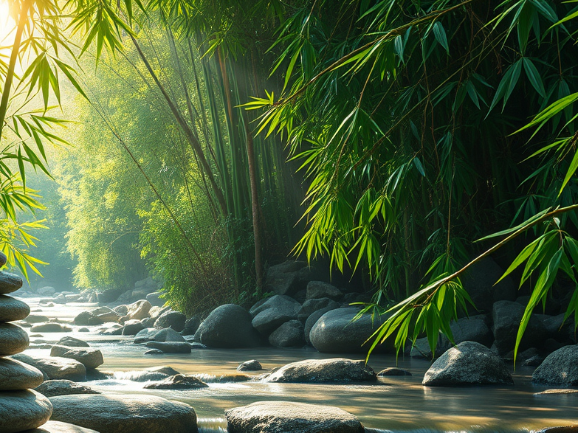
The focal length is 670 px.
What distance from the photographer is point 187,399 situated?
185 inches

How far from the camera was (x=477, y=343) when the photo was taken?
587cm

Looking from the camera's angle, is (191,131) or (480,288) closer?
(480,288)

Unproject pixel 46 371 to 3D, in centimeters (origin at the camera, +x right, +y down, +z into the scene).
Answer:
(-206, 132, 554)

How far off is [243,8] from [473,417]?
478 centimetres

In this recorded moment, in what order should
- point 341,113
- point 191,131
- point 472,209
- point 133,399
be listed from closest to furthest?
point 133,399, point 341,113, point 472,209, point 191,131

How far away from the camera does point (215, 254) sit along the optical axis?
10.6 metres

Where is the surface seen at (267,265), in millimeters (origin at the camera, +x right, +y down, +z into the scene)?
(-330, 737, 10152)

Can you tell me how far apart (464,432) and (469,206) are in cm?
324

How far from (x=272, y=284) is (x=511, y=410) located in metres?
5.67

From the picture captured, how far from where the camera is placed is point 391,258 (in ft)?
21.0

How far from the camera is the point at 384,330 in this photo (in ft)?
7.81

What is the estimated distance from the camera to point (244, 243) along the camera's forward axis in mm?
10088

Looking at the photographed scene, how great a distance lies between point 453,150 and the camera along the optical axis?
5.07 meters

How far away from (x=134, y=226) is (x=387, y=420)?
16857 millimetres

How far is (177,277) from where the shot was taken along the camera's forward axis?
11128mm

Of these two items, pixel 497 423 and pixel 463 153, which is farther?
pixel 463 153

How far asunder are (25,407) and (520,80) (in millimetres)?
4785

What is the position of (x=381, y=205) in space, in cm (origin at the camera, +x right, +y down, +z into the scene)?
(52, -6, 388)

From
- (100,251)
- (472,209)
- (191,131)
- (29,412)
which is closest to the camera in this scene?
(29,412)

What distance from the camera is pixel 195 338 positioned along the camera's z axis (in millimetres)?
9391

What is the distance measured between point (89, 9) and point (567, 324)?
208 inches

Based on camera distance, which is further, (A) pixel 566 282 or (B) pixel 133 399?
(A) pixel 566 282
